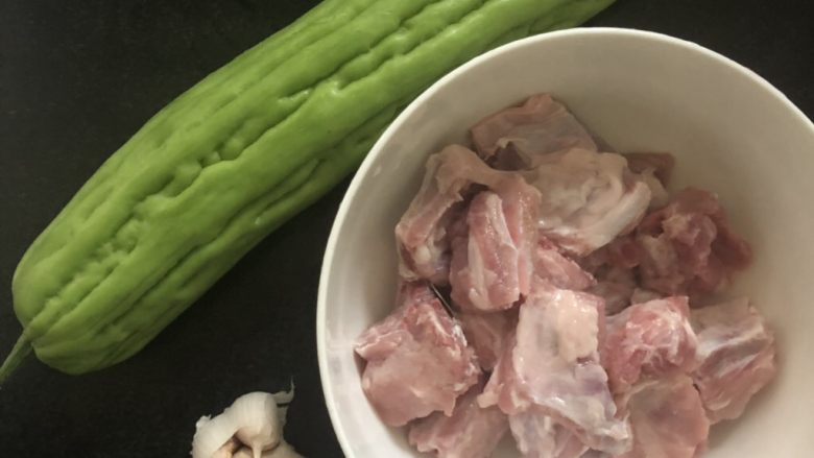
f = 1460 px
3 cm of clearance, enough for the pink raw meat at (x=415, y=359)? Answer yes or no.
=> no
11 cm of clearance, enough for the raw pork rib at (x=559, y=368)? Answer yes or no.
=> yes
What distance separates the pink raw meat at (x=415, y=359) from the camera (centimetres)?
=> 53.0 cm
